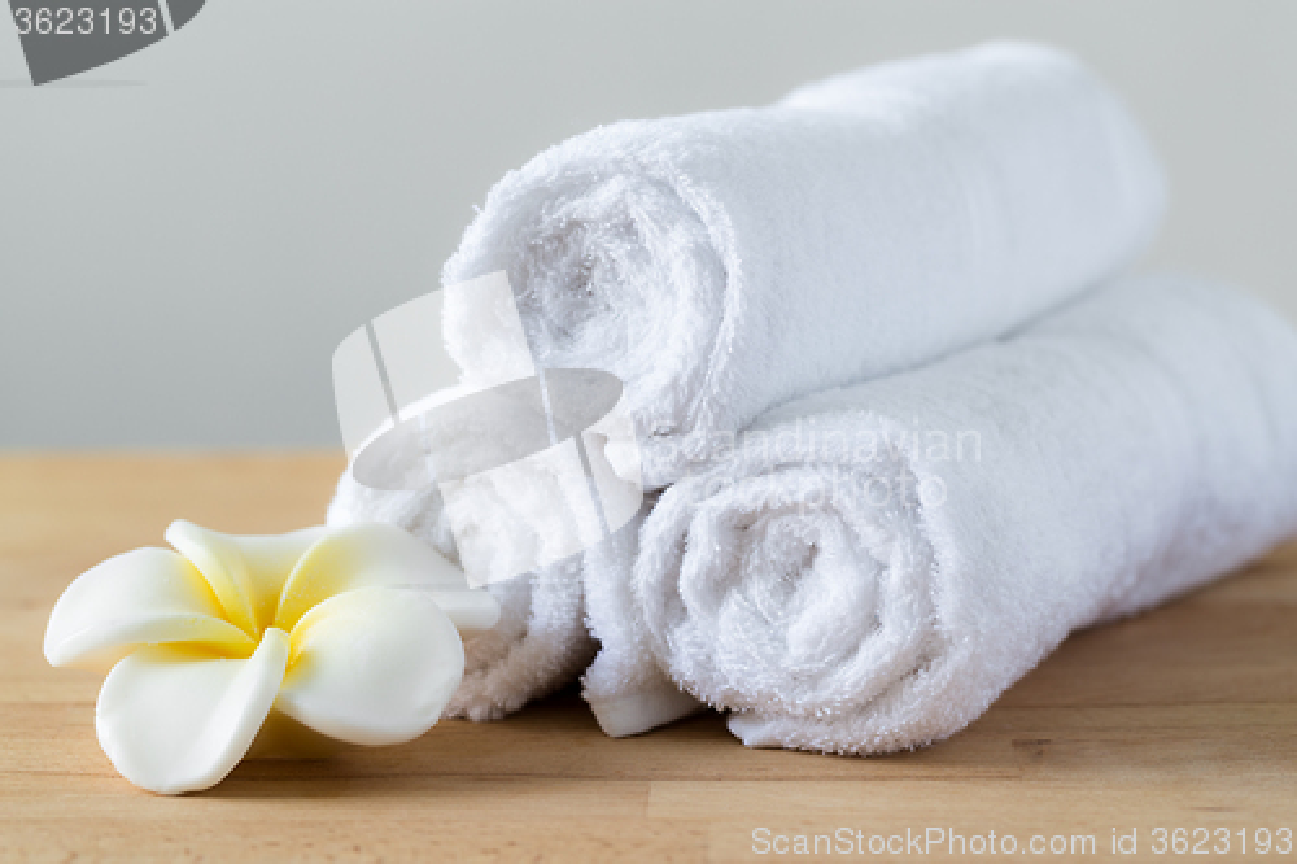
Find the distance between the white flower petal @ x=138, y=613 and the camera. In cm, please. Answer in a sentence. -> From the viewpoint of this photo, the white flower petal @ x=138, y=613 is 33.6 cm away.
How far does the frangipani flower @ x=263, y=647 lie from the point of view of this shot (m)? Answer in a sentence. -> The frangipani flower @ x=263, y=647 lies at roughly 0.328 m from the camera.
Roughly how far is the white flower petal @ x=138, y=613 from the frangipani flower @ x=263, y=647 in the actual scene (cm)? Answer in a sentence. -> The Euclidean distance from the white flower petal @ x=138, y=613 to the frangipani flower @ x=263, y=647 measures 2.3 cm.
